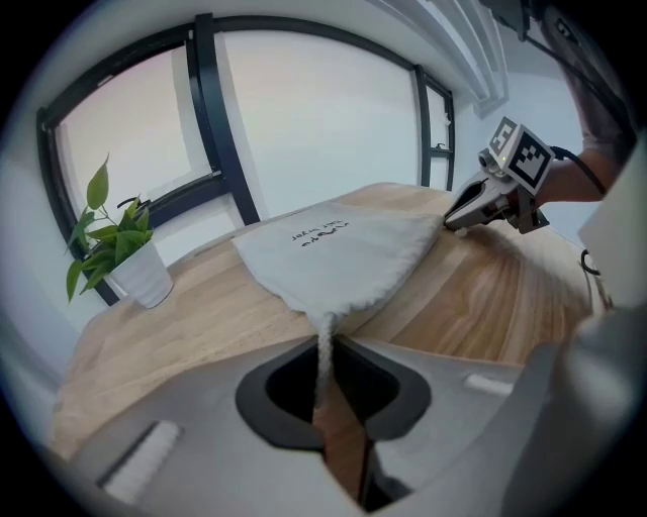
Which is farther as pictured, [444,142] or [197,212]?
[444,142]

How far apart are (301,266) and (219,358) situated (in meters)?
0.129

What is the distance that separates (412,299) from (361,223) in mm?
150

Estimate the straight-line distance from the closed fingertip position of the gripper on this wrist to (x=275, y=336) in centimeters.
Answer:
5.7

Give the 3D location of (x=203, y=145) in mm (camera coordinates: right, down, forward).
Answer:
(-481, -459, 426)

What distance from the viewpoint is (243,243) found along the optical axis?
0.837ft

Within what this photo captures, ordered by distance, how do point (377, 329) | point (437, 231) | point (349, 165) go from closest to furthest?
point (377, 329)
point (437, 231)
point (349, 165)

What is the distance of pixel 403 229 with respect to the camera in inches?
8.07

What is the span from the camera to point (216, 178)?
51.6cm

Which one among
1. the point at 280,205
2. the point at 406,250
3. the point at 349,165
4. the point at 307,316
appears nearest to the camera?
the point at 307,316

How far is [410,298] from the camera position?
0.436 ft

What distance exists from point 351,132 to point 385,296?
3.450 ft

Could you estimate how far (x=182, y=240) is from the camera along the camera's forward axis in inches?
21.98

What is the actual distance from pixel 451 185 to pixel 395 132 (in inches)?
53.74

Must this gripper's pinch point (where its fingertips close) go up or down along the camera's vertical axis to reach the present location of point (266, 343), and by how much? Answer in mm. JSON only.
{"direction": "down", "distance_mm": 21}

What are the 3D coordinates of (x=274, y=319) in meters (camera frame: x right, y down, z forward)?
(-0.049, 0.059, 0.141)

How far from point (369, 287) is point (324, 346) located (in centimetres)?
7.1

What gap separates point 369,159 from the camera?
3.028 feet

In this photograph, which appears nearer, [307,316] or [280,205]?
[307,316]

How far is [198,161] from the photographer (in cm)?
47.4

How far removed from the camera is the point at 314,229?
9.72 inches

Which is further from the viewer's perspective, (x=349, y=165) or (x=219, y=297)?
(x=349, y=165)

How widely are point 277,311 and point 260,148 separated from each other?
0.783 meters

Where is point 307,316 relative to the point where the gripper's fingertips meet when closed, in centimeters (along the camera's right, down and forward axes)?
(-2.3, -0.1, 2.6)

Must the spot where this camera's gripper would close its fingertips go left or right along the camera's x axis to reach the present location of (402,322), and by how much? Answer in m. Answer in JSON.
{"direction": "right", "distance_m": 0.058}

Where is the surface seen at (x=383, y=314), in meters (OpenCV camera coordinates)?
(0.053, 0.049, 0.128)

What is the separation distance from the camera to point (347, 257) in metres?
0.176
